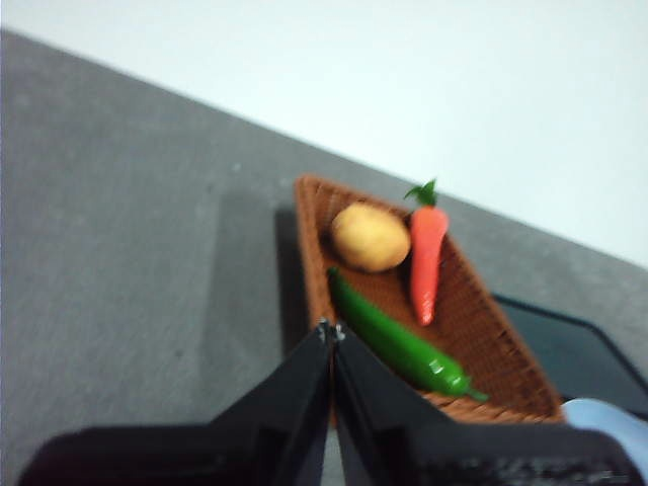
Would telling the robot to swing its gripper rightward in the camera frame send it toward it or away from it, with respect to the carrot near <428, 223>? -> toward it
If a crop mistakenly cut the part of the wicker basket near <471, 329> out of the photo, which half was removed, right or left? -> right
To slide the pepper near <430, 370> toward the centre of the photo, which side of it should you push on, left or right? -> right
